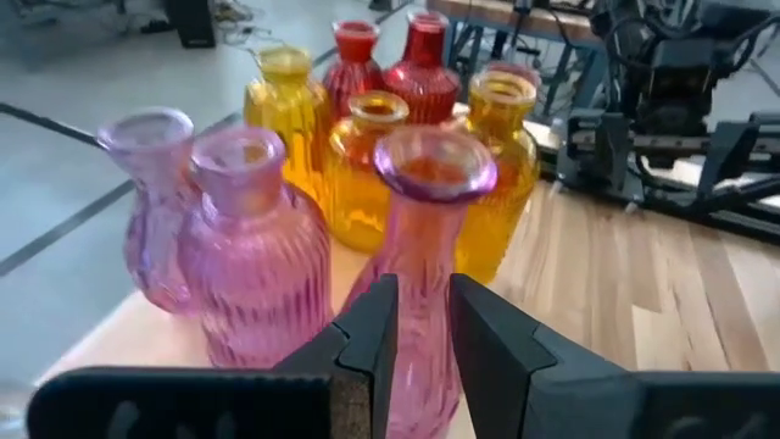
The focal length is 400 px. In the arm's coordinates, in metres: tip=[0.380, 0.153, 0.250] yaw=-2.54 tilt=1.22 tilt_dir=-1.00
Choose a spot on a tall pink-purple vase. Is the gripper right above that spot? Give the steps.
Tall pink-purple vase: at (421, 257)
Going straight down, the gripper lands: below the image
Gap right in the image ≈ -0.001 m
Gap up in the image ≈ 0.014 m
Image right, in the arm's axes = (cos(yaw), sin(yaw)) = (cos(-2.54), sin(-2.54)) = (-0.824, -0.566)
Image up, in the arm's axes = (-sin(yaw), cos(yaw)) = (0.566, -0.824)
Move = gap right × image right + gap up × image up = -0.001 × (-0.824, -0.566) + 0.014 × (0.566, -0.824) = (0.009, -0.011) m
Target = tip + move = (0.380, 0.153) + (0.009, -0.011) = (0.389, 0.142) m
Distance to move = √(0.009² + (-0.011)²) = 0.014 m
Lined up (within 0.02 m)? 0.014 < 0.02, so yes
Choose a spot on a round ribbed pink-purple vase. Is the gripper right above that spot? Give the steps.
Round ribbed pink-purple vase: at (254, 261)
Going straight down, the gripper lands: below the image
Gap right in the image ≈ -0.058 m
Gap up in the image ≈ 0.027 m
Image right, in the arm's axes = (cos(yaw), sin(yaw)) = (cos(-2.54), sin(-2.54)) = (-0.824, -0.566)
Image up, in the arm's axes = (-sin(yaw), cos(yaw)) = (0.566, -0.824)
Move = gap right × image right + gap up × image up = -0.058 × (-0.824, -0.566) + 0.027 × (0.566, -0.824) = (0.063, 0.011) m
Target = tip + move = (0.380, 0.153) + (0.063, 0.011) = (0.443, 0.164) m
Distance to move = √(0.063² + 0.011²) = 0.064 m
Lined up (within 0.02 m)? 0.064 ≥ 0.02, so no
